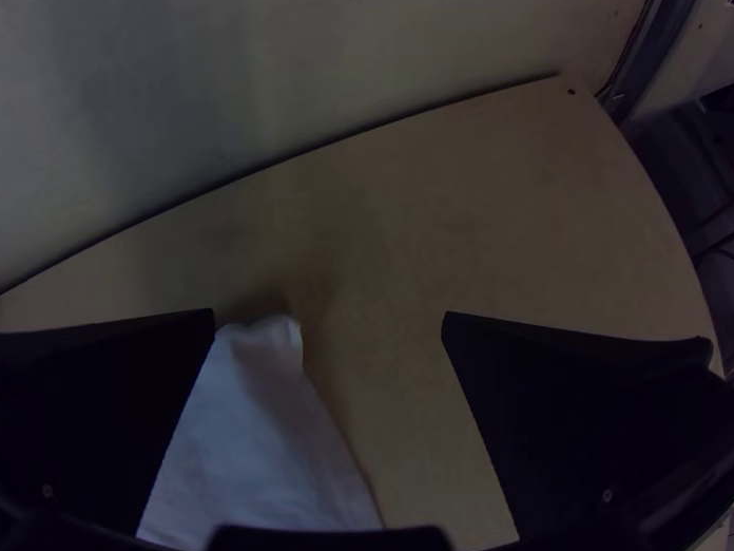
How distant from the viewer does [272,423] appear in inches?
6.89

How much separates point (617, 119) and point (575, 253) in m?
0.328

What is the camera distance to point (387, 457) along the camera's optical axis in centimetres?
18.9

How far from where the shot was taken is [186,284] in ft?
0.724

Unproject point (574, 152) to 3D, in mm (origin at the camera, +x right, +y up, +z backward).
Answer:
(158, 85, -228)

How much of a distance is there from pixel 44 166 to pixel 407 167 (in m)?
0.251

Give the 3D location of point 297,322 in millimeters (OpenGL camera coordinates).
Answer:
(-40, -28, -211)

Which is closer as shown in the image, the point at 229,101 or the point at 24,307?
the point at 229,101

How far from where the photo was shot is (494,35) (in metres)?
0.202

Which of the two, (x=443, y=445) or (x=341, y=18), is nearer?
(x=341, y=18)

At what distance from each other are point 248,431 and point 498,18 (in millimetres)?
299

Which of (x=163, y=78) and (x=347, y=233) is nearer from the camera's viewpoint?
(x=163, y=78)

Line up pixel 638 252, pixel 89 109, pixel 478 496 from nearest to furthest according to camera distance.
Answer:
pixel 89 109 < pixel 478 496 < pixel 638 252

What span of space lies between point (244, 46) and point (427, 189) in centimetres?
14.2

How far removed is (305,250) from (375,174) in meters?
0.068

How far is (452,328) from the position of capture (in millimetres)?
104

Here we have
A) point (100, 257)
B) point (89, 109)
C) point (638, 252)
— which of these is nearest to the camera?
point (89, 109)

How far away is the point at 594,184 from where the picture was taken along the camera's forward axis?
0.725 ft

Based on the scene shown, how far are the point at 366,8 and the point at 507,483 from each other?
0.216 meters

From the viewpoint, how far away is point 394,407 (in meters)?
0.196

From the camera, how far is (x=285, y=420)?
0.196 meters

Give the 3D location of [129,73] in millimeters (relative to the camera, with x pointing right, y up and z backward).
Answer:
(-125, 104, -138)

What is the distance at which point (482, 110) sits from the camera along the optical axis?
241mm
